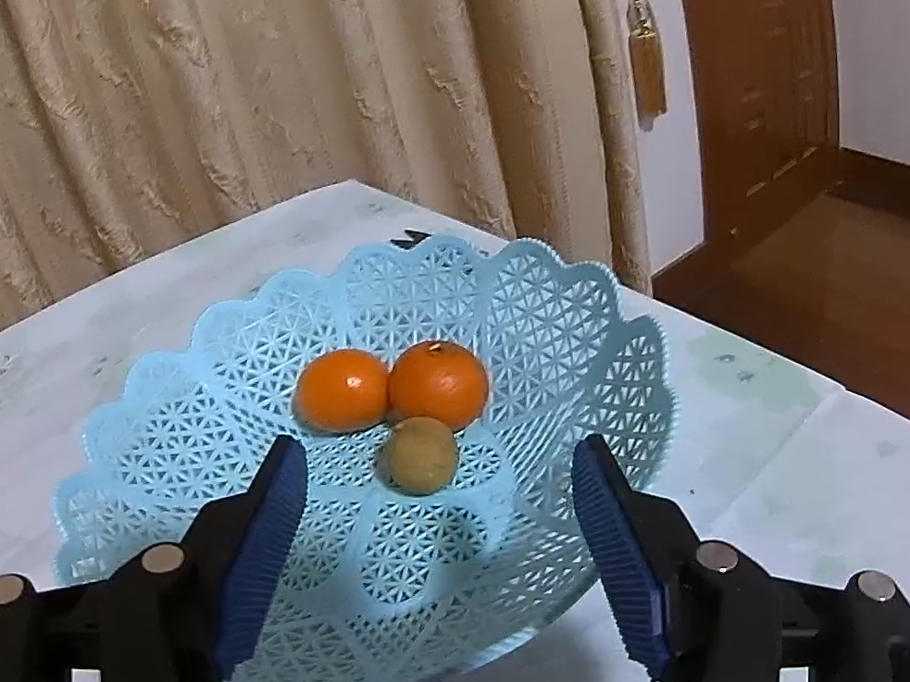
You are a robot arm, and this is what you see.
Question: Judging by the image, which way, down or up, should the orange at pixel [438, 381] go to reach the blue lattice basket at pixel [396, 594]?
Answer: down

Question: How should the blue lattice basket at pixel [396, 594] be displaced, using the camera's left/right, up/down and forward/back directions, so that it sits where the pale yellow fruit at pixel [422, 456] is? Give it in centimetres. Use signs: + is right and up and forward.
Answer: (0.8, 4.1, 2.4)

Question: Is the pale yellow fruit at pixel [422, 456] too wide to be grasped by fingers that can open only to 6 cm?
Answer: no

